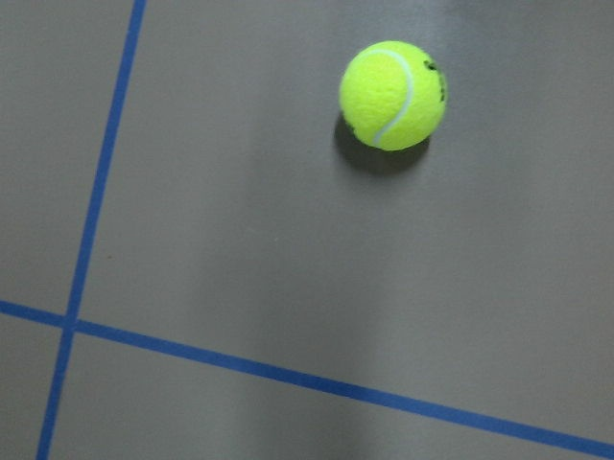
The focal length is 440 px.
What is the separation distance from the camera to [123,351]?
1.106 feet

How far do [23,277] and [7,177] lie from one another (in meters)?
0.082

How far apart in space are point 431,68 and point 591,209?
0.152 m

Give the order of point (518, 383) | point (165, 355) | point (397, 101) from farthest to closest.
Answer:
point (165, 355) → point (518, 383) → point (397, 101)

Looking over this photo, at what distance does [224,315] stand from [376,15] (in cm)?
25.0

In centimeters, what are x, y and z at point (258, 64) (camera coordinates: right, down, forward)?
(-3.7, -12.5, 33.7)

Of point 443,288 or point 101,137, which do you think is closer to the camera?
point 443,288

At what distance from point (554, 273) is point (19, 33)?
0.455 m

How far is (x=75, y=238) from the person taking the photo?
0.346 m

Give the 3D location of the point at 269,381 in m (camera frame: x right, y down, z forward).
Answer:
(-0.028, 0.112, 0.324)

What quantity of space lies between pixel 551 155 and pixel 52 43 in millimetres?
394

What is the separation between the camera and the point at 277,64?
335 mm

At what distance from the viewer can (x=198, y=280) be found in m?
0.333

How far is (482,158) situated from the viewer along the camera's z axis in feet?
1.033

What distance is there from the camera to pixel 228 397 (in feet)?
1.070

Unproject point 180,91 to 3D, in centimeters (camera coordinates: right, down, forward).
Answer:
(-9.8, -10.6, 34.3)

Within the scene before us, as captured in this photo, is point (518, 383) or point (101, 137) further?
point (101, 137)

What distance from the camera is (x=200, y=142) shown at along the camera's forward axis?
33.9cm

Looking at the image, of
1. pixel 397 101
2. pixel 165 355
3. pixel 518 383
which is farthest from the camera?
pixel 165 355

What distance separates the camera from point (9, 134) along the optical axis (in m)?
0.358

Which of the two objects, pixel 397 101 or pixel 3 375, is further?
pixel 3 375

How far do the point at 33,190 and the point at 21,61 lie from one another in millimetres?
107

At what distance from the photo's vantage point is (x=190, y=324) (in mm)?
332
